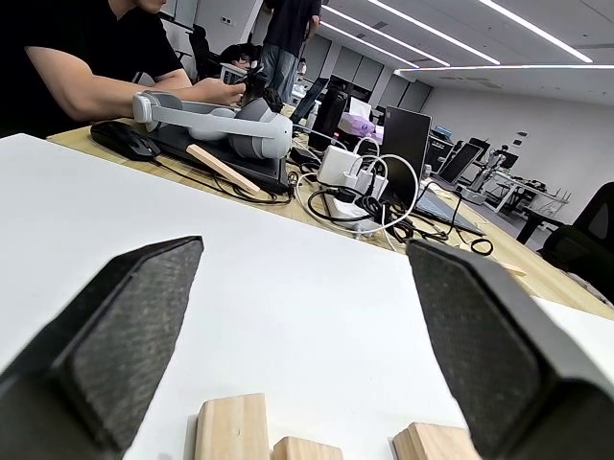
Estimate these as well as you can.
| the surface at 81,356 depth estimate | 1.9 in |
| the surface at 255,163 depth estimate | 22.0 in |
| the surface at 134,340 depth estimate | 2.5 in |
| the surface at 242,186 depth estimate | 19.2 in |
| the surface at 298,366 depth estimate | 8.9 in |
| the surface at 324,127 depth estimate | 43.0 in |
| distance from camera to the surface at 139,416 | 2.6 in |
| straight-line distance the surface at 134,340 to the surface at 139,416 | 0.7 in |
